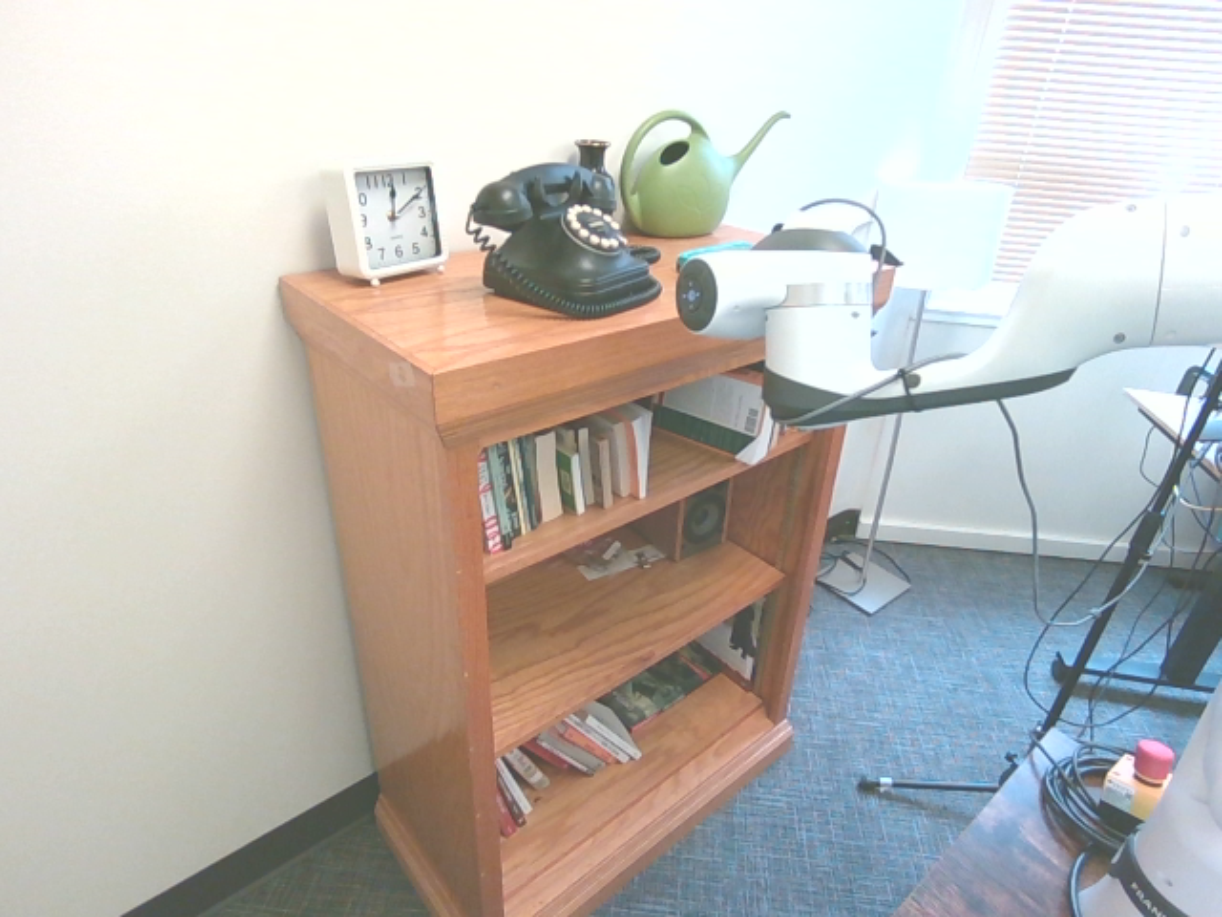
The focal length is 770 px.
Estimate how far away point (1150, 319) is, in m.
0.557
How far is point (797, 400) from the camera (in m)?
0.697
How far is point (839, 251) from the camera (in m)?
0.667
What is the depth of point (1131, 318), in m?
0.561
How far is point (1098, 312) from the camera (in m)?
0.568
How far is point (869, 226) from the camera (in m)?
0.840
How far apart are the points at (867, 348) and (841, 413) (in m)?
0.066
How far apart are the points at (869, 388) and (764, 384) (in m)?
0.098
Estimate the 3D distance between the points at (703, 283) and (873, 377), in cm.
17.6
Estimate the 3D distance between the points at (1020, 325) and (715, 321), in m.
0.254
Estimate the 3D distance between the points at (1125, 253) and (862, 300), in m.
0.197
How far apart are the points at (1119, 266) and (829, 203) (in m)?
0.331
